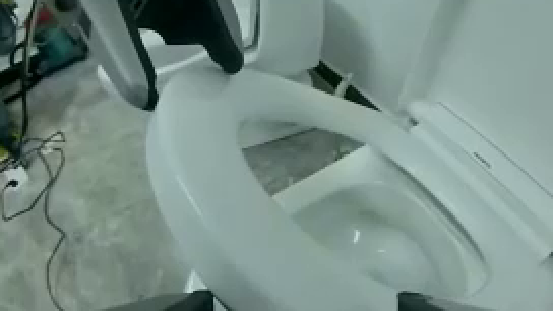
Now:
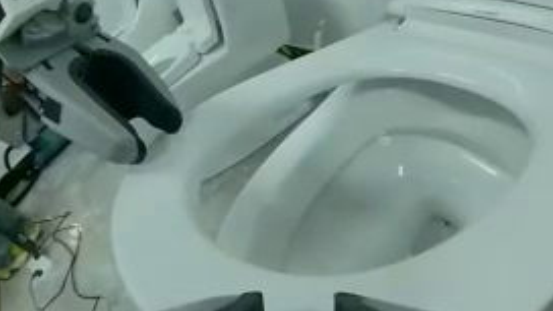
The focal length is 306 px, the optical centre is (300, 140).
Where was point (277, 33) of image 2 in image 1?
[307, 60]
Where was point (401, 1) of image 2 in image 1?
[421, 106]
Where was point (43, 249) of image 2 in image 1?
[25, 159]
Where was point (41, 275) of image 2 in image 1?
[16, 186]
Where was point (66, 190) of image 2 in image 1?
[62, 108]
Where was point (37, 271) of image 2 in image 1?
[13, 181]
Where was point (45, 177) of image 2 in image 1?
[44, 86]
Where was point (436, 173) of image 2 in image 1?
[389, 254]
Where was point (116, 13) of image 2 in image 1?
out of view
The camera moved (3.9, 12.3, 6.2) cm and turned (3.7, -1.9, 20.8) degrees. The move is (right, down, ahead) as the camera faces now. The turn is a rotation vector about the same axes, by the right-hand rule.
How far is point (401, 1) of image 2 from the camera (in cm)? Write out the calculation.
Match in image 1: (421, 106)
Lens distortion: too large to triangulate
Depth ≈ 45.7 cm
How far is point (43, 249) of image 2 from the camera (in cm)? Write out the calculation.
Match in image 1: (25, 159)
Lens distortion: too large to triangulate
Depth ≈ 114.3 cm
